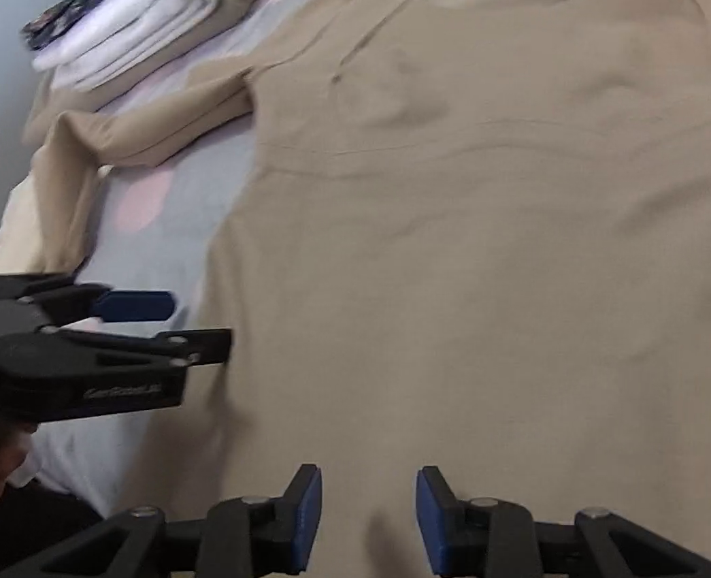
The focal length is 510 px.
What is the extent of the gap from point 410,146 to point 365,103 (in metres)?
0.051

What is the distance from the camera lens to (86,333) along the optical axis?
197 mm

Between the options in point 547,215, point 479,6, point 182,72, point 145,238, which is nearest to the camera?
point 547,215

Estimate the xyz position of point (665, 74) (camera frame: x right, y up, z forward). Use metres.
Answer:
(0.149, 0.111, 0.201)

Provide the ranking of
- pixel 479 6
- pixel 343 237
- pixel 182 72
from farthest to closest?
pixel 182 72
pixel 479 6
pixel 343 237

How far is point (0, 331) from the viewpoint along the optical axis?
0.176 m

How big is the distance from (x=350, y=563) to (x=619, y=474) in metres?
0.108

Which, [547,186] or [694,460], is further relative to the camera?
[547,186]

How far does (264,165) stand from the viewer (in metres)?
0.305

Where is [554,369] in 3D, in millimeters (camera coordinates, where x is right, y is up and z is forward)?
(72, -28, 173)

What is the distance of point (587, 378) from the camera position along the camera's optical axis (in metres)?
0.164

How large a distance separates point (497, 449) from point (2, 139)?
1.665 metres

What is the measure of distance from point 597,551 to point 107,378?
174 millimetres

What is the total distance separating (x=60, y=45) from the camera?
491 mm

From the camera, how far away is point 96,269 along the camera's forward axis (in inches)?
15.74

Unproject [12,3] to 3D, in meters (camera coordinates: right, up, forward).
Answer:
(-1.114, 0.980, 1.186)

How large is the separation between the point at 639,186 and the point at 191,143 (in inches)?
13.56

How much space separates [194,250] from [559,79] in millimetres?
245

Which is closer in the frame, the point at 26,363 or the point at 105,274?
the point at 26,363

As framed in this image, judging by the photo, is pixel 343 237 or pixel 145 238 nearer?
pixel 343 237

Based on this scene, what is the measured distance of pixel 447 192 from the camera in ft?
0.768

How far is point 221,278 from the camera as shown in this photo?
0.922 ft

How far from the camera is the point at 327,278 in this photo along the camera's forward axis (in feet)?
0.810
